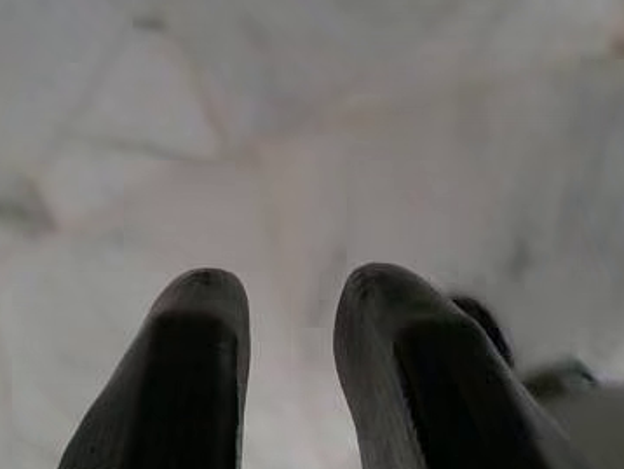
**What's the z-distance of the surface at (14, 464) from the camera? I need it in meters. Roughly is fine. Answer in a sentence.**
The z-distance from the camera to the surface at (14, 464) is 0.80 meters.

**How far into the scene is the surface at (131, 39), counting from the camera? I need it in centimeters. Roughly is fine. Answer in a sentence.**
The estimated depth of the surface at (131, 39) from the camera is 80 centimeters.

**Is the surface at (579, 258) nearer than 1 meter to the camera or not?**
Yes.

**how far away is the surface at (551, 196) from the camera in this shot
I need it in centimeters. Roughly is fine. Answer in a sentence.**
The estimated depth of the surface at (551, 196) from the camera is 68 centimeters.

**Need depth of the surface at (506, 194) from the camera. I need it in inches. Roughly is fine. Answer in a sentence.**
From where the picture was taken, the surface at (506, 194) is about 27 inches away.

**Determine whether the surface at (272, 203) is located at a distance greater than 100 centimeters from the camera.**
No.

